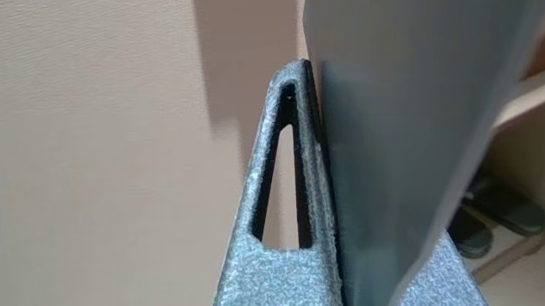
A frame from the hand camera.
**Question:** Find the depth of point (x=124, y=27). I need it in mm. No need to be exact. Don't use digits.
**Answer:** three hundred twenty-nine millimetres

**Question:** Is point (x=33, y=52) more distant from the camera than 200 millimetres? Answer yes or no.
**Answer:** yes

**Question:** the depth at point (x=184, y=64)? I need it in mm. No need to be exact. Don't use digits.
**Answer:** three hundred sixty-seven millimetres

